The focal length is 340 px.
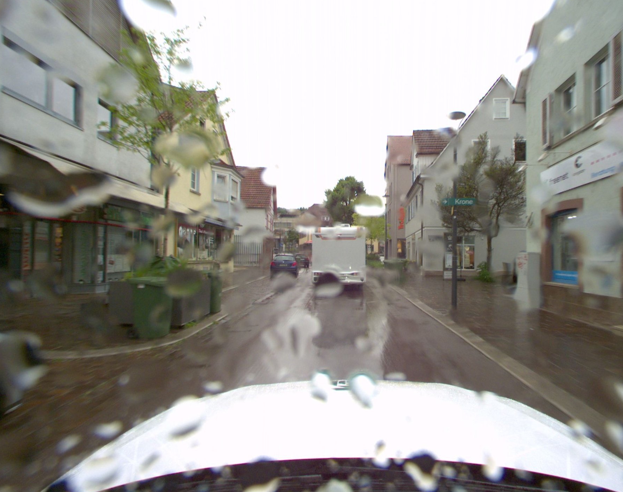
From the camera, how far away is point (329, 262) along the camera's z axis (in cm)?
1371

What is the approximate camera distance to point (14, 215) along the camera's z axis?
31.2 ft

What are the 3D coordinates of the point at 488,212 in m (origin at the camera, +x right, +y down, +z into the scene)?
(9.28, -1.72, 17.05)

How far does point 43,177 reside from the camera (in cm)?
906

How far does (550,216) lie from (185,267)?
9122 mm

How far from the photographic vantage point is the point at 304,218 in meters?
79.4

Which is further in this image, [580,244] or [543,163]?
[543,163]

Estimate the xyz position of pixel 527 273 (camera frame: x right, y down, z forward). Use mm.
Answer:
(5797, 741, 8600)

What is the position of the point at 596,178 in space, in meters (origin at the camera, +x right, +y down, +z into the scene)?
(5.76, -1.35, 6.40)

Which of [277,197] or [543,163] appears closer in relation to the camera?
[543,163]

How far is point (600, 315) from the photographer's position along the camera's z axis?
20.5ft

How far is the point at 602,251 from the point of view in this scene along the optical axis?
6.21m

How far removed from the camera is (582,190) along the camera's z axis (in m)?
6.87

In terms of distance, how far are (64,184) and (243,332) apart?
6.77 m

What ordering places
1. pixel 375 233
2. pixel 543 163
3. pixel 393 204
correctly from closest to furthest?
pixel 543 163 < pixel 375 233 < pixel 393 204

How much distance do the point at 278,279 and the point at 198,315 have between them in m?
11.9

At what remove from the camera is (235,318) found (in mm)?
8335

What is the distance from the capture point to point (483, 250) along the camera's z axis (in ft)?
66.6

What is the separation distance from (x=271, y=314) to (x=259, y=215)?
26.6 metres

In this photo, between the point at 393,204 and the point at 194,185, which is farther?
the point at 393,204

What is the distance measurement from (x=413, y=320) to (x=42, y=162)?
9753mm

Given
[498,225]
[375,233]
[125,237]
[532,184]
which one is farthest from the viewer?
[375,233]

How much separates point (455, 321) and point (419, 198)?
17.9 m
